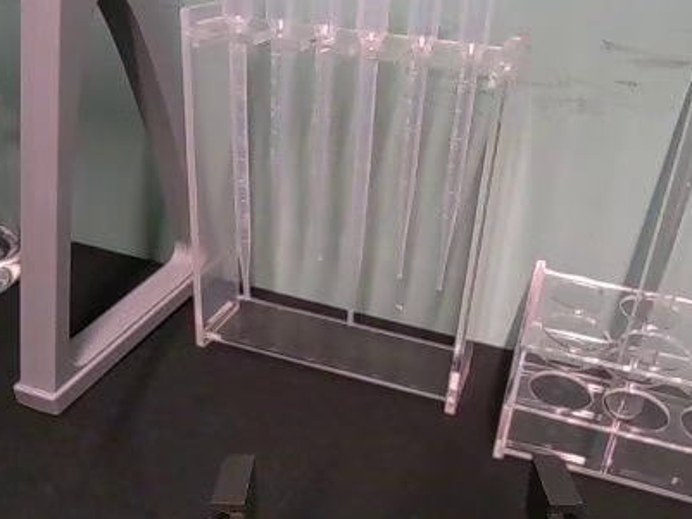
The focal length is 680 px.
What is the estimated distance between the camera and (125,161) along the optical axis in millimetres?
460

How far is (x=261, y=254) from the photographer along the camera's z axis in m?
0.444

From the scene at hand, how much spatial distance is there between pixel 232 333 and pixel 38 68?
0.177m

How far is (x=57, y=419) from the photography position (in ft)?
1.098

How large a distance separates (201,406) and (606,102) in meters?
0.256

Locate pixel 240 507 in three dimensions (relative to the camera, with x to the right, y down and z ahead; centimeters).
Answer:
(-2.3, 5.4, 14.7)

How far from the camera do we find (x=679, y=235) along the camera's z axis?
0.348m

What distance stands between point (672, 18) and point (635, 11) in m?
0.016

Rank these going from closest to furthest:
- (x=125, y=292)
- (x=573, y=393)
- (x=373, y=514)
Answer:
(x=373, y=514) < (x=573, y=393) < (x=125, y=292)

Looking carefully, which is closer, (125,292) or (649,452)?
(649,452)

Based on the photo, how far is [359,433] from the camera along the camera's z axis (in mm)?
338

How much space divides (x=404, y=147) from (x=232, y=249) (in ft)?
0.388

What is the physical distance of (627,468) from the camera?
0.318 m

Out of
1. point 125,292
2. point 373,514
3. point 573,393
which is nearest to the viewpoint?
point 373,514

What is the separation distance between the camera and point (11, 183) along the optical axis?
432 mm

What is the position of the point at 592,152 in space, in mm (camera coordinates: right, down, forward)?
(127, -55, 347)

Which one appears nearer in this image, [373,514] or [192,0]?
[373,514]

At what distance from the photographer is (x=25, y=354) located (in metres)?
0.336

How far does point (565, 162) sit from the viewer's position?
1.162 ft

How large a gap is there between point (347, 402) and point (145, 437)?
0.336ft

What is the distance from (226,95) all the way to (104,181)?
0.161 meters

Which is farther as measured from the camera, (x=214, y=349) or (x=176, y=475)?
(x=214, y=349)

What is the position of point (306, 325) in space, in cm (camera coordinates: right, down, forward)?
(-2.4, 3.9, 40.7)
